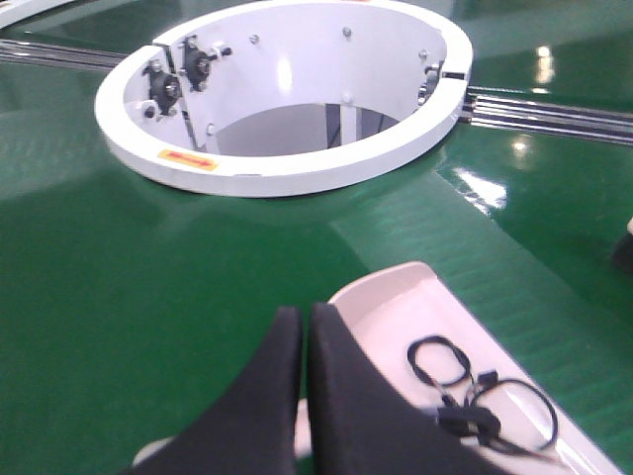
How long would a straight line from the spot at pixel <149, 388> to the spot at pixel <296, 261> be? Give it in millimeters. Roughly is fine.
Approximately 182 mm
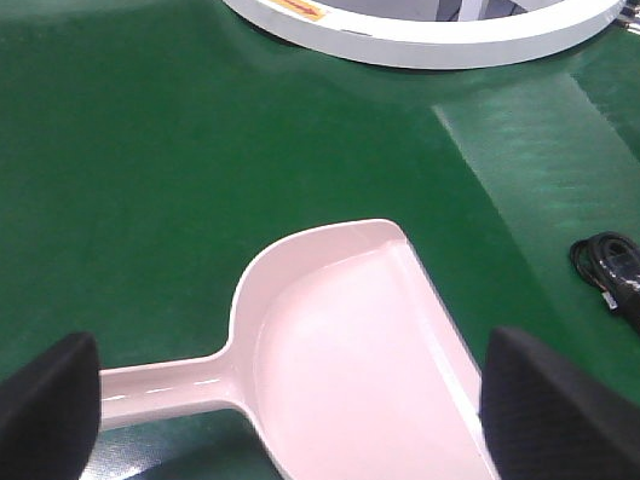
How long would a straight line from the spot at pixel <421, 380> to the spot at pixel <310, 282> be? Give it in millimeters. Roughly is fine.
Approximately 107 mm
